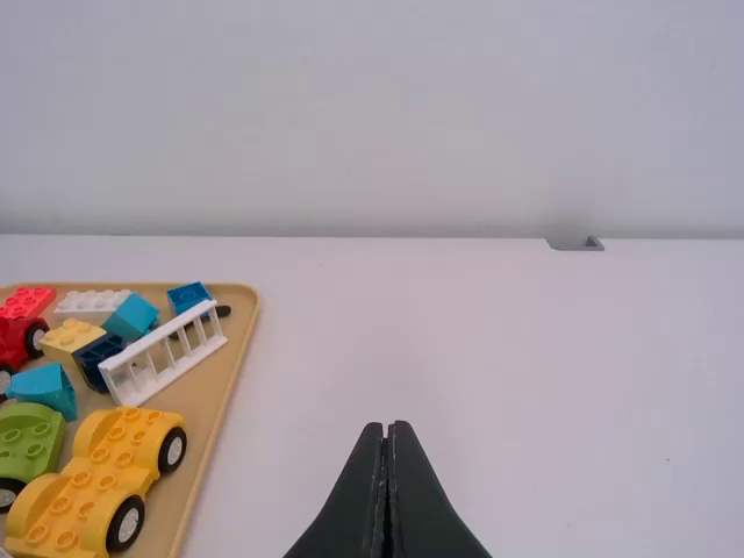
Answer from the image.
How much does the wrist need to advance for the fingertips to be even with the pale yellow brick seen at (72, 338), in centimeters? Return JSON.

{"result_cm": 23.5}

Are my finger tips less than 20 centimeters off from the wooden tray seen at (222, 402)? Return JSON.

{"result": false}

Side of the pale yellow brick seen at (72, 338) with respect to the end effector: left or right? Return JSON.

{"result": "left"}

